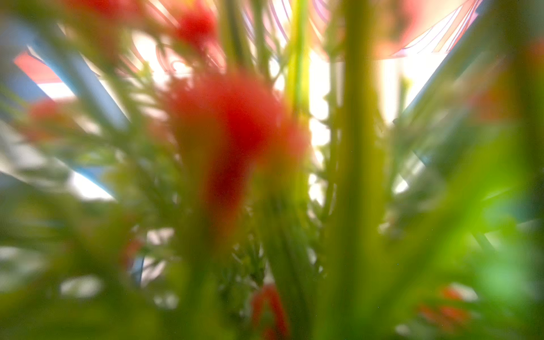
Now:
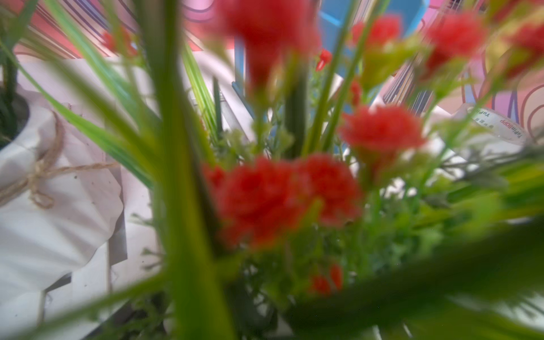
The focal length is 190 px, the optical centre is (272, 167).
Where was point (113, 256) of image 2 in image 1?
out of view
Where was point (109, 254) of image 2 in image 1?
out of view
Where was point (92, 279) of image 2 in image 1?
out of view
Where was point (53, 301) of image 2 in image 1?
out of view
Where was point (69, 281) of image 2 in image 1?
out of view
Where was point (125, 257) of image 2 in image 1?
out of view
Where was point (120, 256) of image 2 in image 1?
out of view
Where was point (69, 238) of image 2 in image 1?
out of view
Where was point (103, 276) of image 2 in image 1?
out of view
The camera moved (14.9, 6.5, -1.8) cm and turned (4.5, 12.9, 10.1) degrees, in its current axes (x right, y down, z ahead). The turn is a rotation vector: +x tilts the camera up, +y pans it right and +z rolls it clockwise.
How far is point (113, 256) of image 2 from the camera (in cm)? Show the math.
Same point in image 1: out of view, so can't triangulate
Estimated depth ≈ 14.0 cm
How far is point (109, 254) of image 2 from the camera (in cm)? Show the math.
Same point in image 1: out of view, so can't triangulate
Estimated depth ≈ 14.0 cm
